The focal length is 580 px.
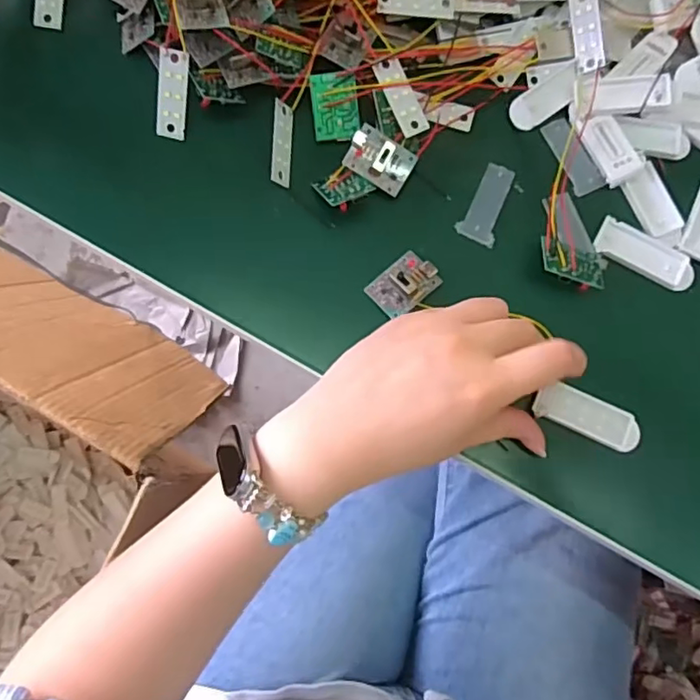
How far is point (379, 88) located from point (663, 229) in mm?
179

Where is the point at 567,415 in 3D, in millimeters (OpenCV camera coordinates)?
(113, 34, 306)

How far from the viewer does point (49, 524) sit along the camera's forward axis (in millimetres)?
828

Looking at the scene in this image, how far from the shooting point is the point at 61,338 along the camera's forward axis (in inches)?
24.74

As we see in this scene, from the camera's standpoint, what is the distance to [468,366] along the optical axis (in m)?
0.257

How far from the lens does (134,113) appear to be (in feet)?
1.111

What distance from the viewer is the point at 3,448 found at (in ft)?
2.803

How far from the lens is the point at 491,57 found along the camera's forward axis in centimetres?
34.4

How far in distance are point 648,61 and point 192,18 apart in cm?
26.2

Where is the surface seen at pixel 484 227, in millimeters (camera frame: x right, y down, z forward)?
(76, -69, 328)

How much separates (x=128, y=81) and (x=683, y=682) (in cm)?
111.5

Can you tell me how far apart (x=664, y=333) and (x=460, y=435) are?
0.517ft

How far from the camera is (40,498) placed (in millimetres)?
833

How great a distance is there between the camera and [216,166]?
1.070ft

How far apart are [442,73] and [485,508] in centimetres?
30.2

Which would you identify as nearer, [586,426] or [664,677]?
[586,426]

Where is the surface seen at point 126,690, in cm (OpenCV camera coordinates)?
(-10.9, 16.6, 27.8)

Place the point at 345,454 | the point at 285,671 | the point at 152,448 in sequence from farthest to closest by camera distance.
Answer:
1. the point at 152,448
2. the point at 285,671
3. the point at 345,454

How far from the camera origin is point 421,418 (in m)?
0.257

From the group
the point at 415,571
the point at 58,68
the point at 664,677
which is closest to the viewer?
the point at 58,68

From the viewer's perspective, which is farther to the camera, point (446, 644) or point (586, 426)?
point (446, 644)

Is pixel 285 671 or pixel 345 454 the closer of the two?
pixel 345 454

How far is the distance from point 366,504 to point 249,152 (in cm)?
29.4
